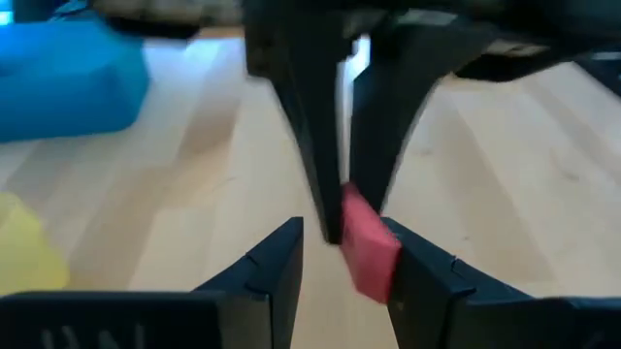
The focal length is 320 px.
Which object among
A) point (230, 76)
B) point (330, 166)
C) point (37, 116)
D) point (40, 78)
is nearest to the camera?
point (330, 166)

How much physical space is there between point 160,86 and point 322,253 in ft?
0.980

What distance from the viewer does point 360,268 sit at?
9.6 centimetres

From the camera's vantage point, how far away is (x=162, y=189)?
266mm

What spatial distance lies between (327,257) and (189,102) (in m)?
0.247

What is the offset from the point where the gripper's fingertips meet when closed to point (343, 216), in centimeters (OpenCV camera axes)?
(0.0, -0.5, 0.3)

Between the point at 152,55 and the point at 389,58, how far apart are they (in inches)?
17.11

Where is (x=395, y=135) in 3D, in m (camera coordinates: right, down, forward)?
(0.029, -0.015, 0.110)

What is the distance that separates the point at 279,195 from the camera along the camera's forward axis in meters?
0.259

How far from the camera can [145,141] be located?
0.311 meters

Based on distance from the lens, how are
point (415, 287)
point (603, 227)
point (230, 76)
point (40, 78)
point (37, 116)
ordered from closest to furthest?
point (415, 287) < point (603, 227) < point (40, 78) < point (37, 116) < point (230, 76)

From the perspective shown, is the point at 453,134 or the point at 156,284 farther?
the point at 453,134

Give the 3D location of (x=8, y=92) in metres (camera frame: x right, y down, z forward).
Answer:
(-0.268, -0.075, 0.274)

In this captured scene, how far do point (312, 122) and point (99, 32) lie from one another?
14.99 inches

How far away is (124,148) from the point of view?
30.3 cm

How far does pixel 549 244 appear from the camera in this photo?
0.223 m

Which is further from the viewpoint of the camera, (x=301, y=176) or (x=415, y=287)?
(x=301, y=176)

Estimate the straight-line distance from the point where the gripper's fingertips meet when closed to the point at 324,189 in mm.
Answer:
16

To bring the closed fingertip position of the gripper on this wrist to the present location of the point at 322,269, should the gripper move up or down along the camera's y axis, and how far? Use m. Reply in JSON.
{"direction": "down", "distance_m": 0.043}

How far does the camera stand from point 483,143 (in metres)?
0.298

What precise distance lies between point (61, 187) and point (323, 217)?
27.1 centimetres

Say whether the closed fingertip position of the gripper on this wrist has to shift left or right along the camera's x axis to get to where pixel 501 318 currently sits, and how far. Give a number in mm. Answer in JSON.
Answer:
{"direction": "right", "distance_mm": 16}

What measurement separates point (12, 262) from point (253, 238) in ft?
0.440

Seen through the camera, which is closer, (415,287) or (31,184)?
(415,287)

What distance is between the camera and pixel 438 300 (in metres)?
0.062

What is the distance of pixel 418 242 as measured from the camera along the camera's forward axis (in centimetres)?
8.2

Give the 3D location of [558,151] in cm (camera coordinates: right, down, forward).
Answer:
(22.8, -2.5, 28.9)
